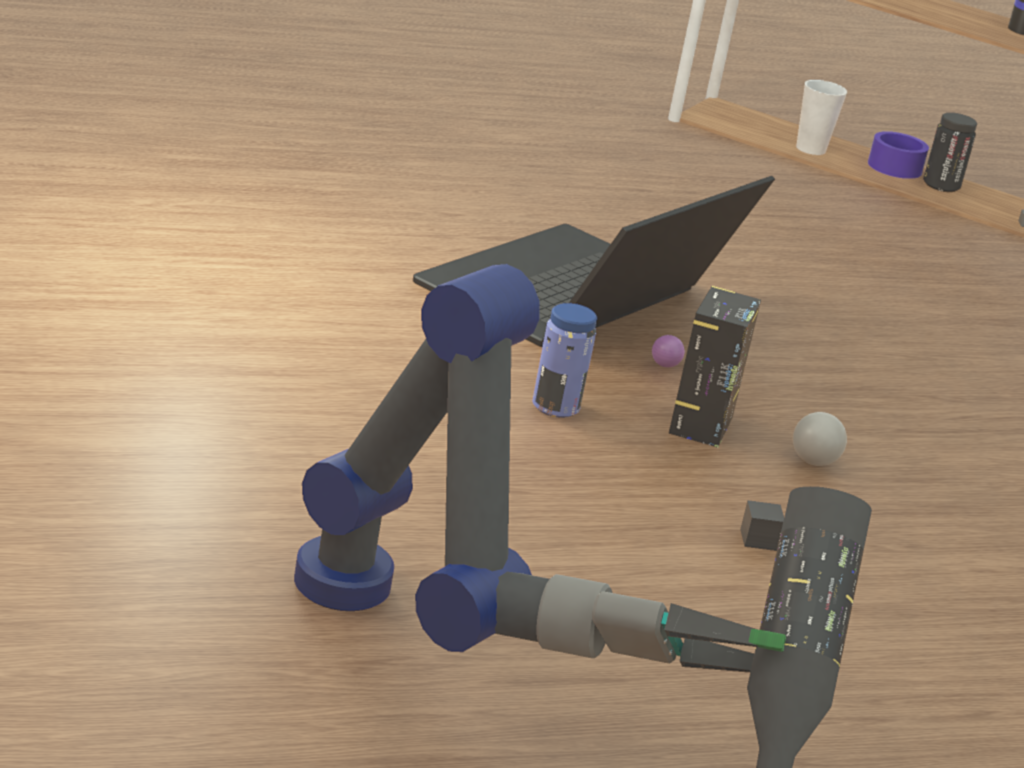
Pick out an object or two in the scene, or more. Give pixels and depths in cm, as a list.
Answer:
- jar [565, 360]: 260.4 cm
- ball [819, 439]: 260.7 cm

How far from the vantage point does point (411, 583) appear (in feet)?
7.39

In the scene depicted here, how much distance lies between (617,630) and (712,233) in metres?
1.13

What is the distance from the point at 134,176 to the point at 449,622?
1354 millimetres

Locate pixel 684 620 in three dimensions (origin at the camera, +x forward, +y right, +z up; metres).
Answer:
(1.871, 0.152, -0.208)

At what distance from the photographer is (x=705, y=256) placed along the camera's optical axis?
2995mm

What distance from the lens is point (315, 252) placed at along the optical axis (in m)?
2.97

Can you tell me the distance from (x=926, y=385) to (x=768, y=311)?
0.26 metres

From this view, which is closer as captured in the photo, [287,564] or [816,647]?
[816,647]

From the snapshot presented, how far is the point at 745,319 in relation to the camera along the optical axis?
2.59 meters

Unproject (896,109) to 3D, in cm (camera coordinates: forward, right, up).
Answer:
(399.1, 72.1, 51.4)

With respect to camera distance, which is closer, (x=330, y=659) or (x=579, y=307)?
(x=330, y=659)

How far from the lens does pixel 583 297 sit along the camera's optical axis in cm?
276.3

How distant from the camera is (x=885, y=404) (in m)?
2.84

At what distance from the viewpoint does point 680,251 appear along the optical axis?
9.502 feet

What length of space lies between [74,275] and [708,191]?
1121mm

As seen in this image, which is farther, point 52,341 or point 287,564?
point 52,341

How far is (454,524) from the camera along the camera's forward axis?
1.97 meters
